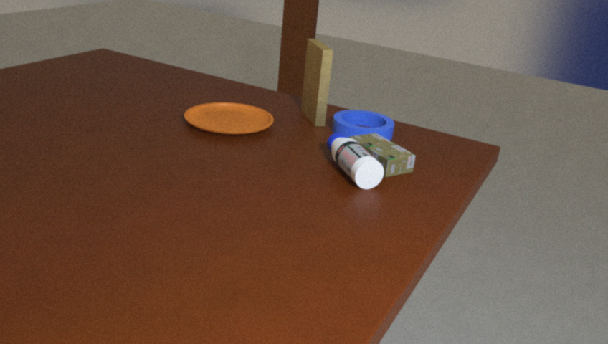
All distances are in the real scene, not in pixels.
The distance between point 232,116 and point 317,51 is 18.1 cm.
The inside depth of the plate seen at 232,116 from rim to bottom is 0.8 cm.
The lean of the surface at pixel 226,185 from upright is 90°.
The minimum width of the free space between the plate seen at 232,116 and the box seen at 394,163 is 13.9 cm.
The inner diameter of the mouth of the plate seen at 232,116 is 13.8 cm.
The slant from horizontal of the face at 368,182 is 90°.
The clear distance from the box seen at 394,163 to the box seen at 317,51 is 11.3 cm.
